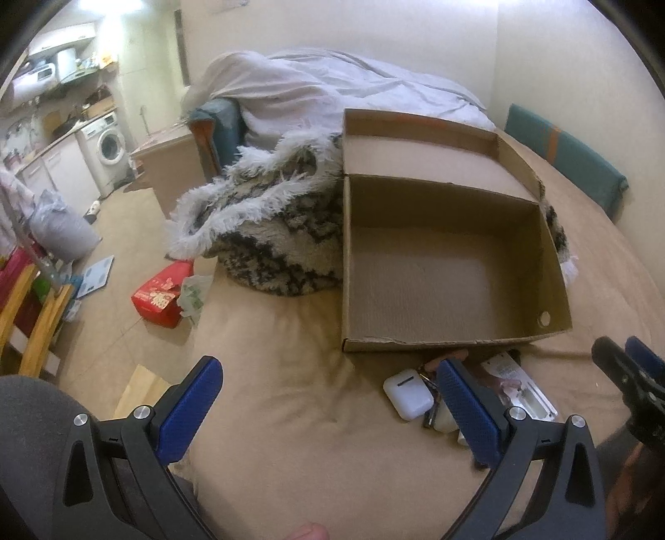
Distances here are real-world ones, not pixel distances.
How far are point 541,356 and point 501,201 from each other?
0.737 ft

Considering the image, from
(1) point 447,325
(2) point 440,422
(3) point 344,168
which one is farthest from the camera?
(1) point 447,325

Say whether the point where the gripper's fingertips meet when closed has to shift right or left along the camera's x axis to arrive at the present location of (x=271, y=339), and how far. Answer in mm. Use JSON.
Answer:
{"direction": "left", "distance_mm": 70}

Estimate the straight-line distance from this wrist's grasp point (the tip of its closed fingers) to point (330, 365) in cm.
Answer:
15.4

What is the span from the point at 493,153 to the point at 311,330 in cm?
43.8

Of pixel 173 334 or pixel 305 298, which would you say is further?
pixel 173 334

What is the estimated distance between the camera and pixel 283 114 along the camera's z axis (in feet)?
1.544

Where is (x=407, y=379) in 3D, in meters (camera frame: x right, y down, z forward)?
(0.083, 0.103, 0.251)

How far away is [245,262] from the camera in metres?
0.331

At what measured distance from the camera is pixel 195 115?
37.0 cm

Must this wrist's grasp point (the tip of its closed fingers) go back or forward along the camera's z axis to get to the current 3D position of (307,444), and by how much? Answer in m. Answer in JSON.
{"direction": "forward", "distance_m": 0.087}

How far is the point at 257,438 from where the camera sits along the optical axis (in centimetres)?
21.9

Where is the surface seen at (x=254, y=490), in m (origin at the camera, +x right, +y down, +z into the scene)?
(-0.074, 0.204, 0.182)

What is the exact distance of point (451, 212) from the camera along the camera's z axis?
1.007 ft

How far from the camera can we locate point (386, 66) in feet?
3.619

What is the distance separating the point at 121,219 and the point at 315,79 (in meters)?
1.736

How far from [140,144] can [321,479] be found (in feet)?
10.334

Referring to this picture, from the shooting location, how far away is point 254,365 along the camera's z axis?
274 millimetres

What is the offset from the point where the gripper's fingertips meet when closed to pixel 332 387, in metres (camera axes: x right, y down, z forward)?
(0.003, 0.077, 0.127)

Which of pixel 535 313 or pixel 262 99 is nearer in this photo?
pixel 535 313

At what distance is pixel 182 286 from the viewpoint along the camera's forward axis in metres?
0.685

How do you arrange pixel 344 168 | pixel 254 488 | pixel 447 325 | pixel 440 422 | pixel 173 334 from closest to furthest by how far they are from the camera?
pixel 254 488, pixel 440 422, pixel 344 168, pixel 447 325, pixel 173 334

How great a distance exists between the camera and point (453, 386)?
0.294 feet

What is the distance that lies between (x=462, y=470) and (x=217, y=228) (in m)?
0.414

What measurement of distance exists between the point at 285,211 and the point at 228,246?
0.092 meters

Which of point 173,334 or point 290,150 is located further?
point 173,334

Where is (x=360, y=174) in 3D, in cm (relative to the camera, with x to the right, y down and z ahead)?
(3.3, -12.0, 26.6)
